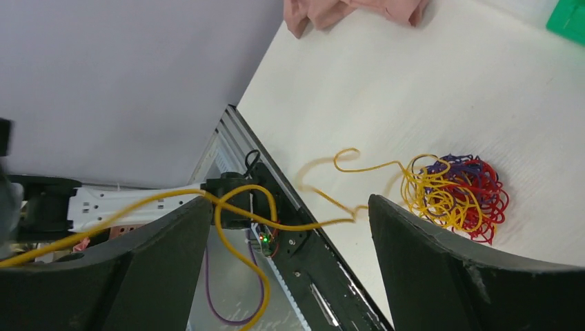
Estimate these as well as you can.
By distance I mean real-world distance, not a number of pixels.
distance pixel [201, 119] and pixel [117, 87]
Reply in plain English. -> My estimate is 19.6 cm.
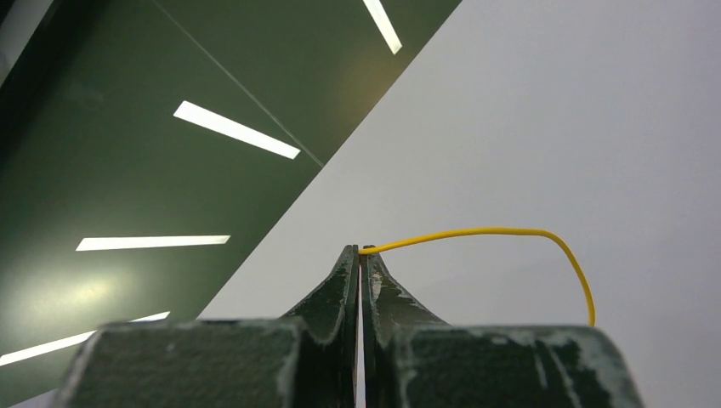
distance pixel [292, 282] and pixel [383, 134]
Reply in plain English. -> My estimate is 29.5 cm.
